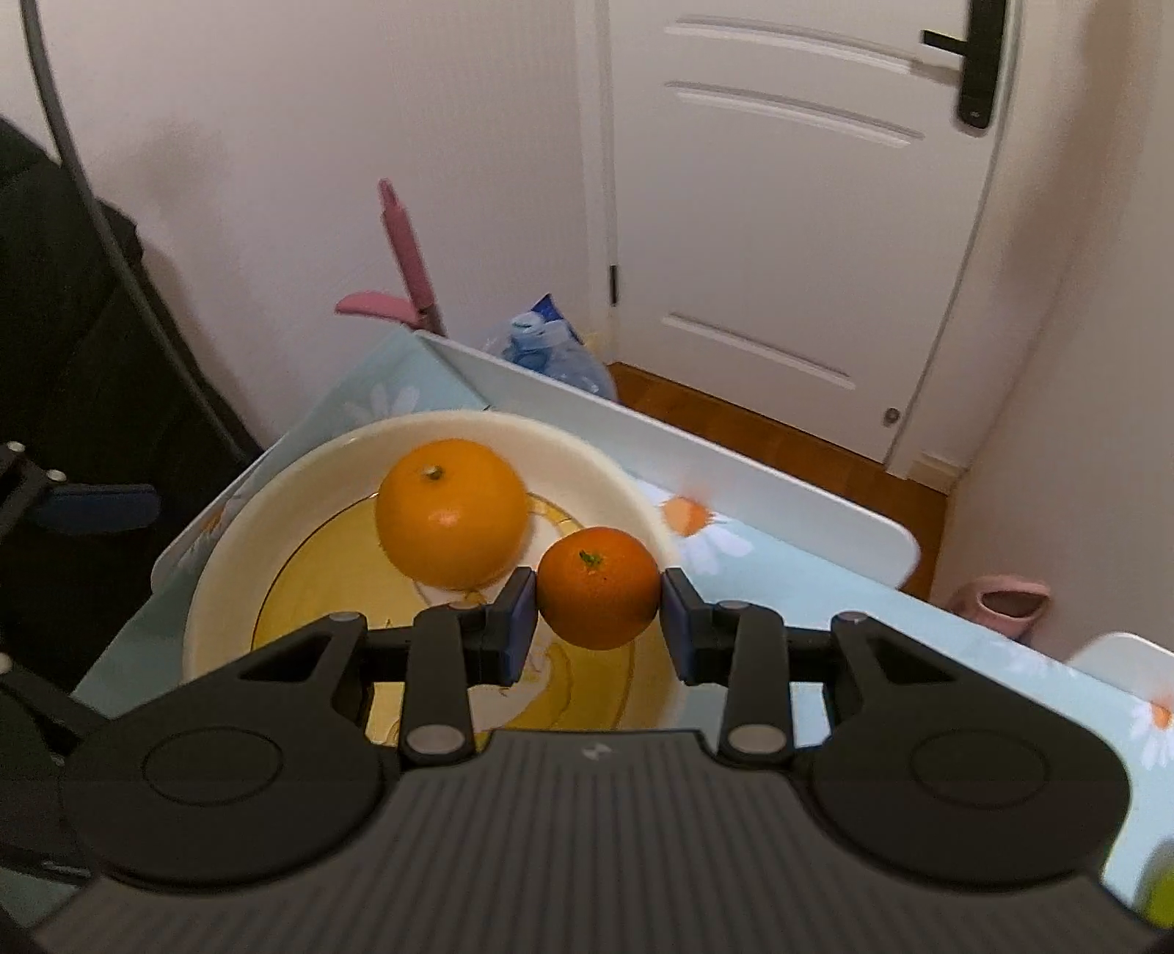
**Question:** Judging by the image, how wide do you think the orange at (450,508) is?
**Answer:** 5.9 cm

